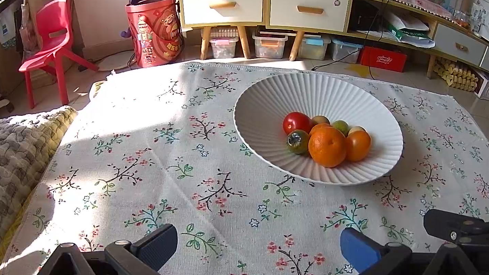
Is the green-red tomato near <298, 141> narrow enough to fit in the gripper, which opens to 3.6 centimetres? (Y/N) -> Y.
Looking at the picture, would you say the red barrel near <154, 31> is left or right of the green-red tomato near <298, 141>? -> Left.
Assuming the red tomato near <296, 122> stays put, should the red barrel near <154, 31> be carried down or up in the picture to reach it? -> Down.
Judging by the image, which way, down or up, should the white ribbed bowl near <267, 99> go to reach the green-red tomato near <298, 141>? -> Down.
